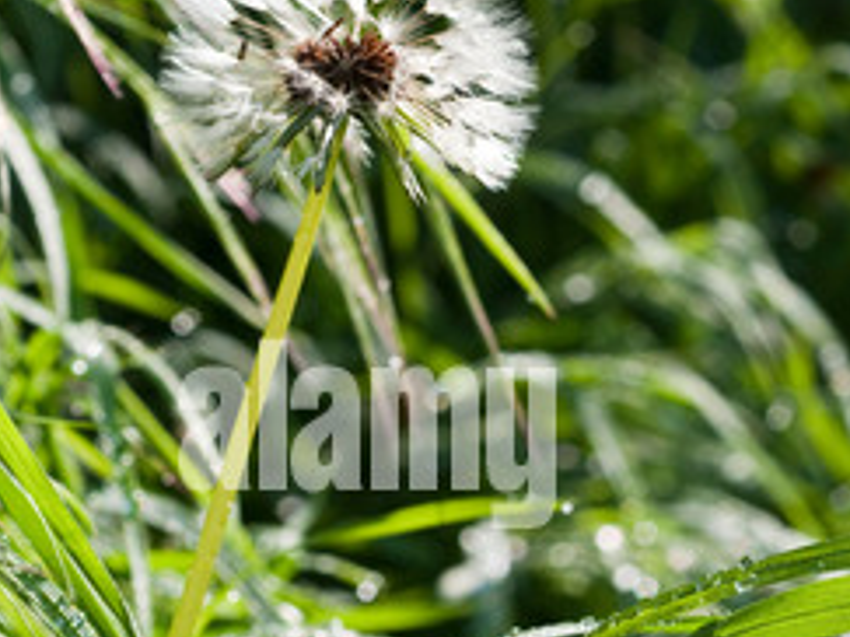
the dandelion seed at (355, 61) distance from viewpoint: 36 cm.
range to the dandelion stem at (246, 432): 36 cm.
depth reading for the surface at (386, 71): 36 cm.
the surface at (222, 96) depth estimate: 37 cm.
